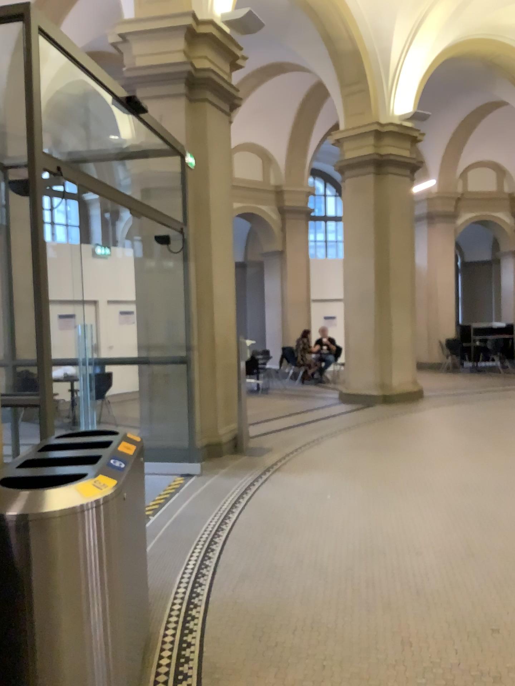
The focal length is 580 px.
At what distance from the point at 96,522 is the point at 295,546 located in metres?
2.23

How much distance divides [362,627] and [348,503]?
5.97ft

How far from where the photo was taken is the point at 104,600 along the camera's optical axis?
1970mm

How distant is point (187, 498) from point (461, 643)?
8.84ft

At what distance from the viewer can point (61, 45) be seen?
3469mm

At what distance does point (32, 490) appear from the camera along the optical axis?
1919mm

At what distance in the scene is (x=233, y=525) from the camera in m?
4.28

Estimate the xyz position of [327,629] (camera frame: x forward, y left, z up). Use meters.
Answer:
(2.84, -0.34, -1.42)

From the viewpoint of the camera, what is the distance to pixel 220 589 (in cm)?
328

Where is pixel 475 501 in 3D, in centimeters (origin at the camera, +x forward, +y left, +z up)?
(462, -172, -128)

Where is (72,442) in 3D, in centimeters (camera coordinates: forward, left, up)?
(262, 84, -46)

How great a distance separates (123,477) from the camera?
8.01 feet

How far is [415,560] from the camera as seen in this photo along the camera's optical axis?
360cm

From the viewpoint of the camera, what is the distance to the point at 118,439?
106 inches

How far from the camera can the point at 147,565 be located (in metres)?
3.61

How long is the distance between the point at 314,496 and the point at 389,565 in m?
1.40
